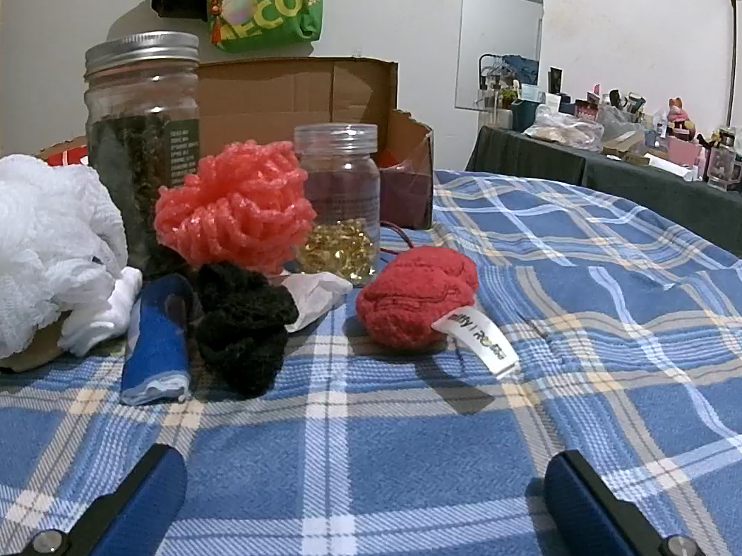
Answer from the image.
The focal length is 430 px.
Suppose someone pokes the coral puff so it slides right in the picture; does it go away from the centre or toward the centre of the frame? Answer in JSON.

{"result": "toward the centre"}

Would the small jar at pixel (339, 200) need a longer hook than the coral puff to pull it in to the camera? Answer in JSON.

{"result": "yes"}

